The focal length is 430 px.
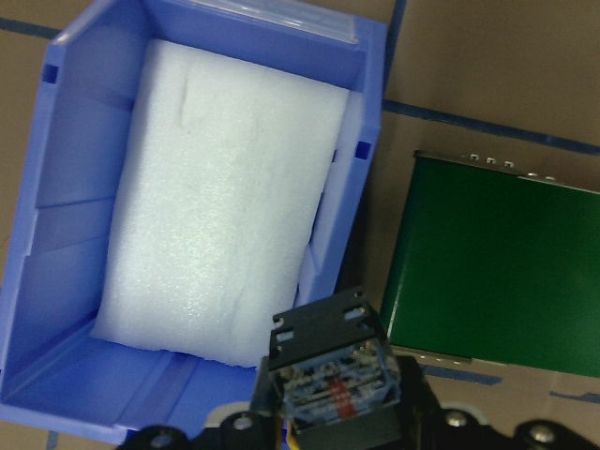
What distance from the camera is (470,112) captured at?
400mm

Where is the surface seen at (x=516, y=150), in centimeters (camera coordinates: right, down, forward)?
(20.0, -7.1, 40.6)

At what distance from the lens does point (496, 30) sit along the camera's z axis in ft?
1.286

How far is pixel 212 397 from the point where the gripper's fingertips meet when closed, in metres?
0.209

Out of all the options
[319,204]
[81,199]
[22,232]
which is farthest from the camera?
[319,204]

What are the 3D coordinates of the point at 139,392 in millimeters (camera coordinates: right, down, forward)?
(-120, 122, 319)

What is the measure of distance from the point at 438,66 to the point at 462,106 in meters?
0.043

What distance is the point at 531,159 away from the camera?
1.337 ft

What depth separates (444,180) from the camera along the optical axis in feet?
1.105

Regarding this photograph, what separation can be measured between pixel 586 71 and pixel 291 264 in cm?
32.5

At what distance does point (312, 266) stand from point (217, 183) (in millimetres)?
124

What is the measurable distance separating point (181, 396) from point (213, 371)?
5.0 centimetres

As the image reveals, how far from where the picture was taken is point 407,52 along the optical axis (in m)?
0.392

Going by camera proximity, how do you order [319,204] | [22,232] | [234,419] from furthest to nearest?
[319,204] → [22,232] → [234,419]

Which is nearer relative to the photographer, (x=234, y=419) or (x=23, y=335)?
(x=234, y=419)

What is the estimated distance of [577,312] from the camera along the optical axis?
354mm

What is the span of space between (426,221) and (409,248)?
2.5 centimetres

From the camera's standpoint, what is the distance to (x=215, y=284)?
0.379 meters

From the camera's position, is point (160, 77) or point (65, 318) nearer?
point (65, 318)

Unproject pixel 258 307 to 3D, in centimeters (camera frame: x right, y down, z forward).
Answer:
(-3.9, 7.1, 38.3)

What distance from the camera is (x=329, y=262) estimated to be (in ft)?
0.883

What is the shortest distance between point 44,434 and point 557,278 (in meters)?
0.492

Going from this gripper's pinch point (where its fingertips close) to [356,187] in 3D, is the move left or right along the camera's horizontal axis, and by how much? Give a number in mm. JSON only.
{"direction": "right", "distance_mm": 21}

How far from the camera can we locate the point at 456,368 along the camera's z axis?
430mm

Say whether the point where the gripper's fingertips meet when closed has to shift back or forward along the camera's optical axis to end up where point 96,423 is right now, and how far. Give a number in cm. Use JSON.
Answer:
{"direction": "forward", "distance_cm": 11.6}

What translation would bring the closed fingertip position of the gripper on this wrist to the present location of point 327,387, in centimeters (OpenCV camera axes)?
(-0.5, -1.3, -3.9)

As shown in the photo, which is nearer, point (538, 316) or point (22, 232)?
point (22, 232)
